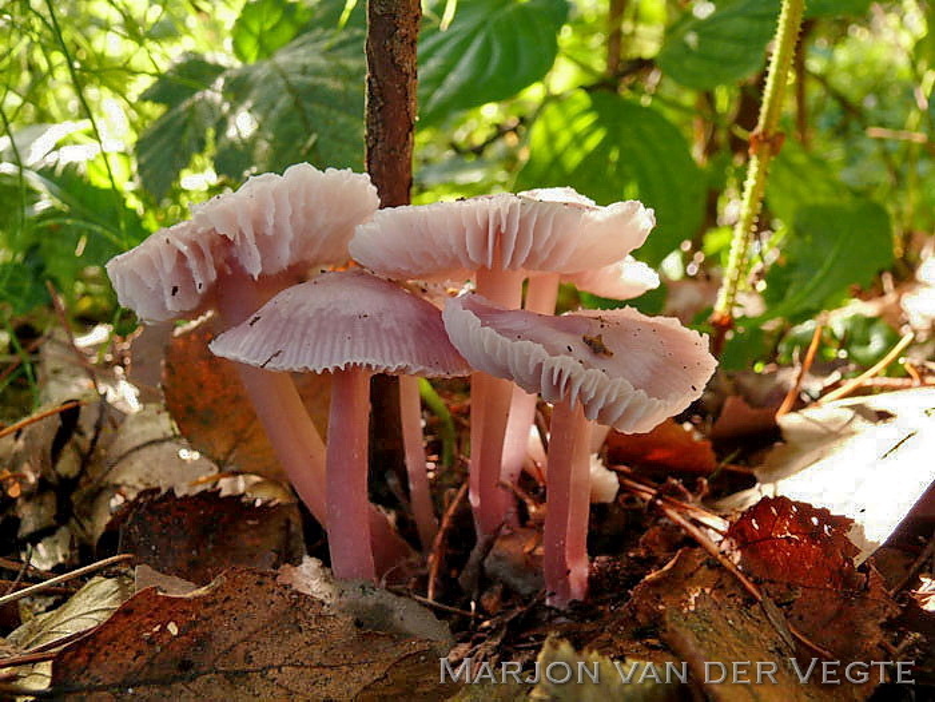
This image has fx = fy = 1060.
which is nearer, the pink mushroom @ (243, 280) or the fallen dry leaf @ (245, 650)
Answer: The fallen dry leaf.
depth of the brown dead leaf @ (723, 634)
Answer in cm. Say it as you would aloud.
Answer: Twelve centimetres.
Depth-wise, point (50, 478) or the mushroom cap @ (501, 236): which comes first?
Answer: The mushroom cap @ (501, 236).
